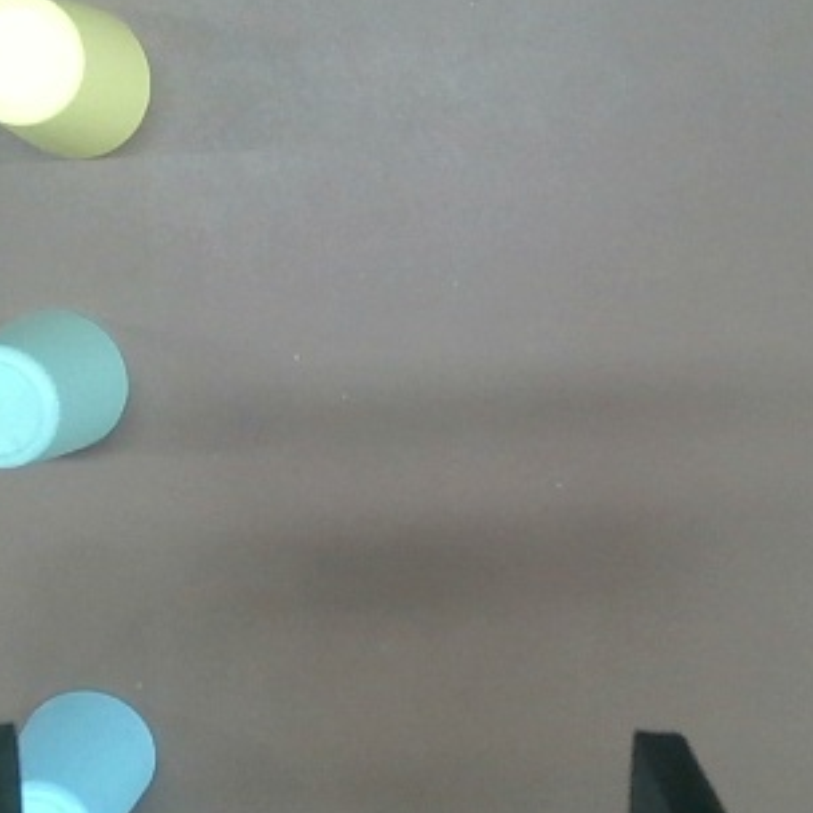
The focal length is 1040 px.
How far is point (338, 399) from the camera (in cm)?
54.6
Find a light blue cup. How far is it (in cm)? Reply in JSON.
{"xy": [38, 389], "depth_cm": 45.9}
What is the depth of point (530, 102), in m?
0.522
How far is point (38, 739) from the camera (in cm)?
53.7
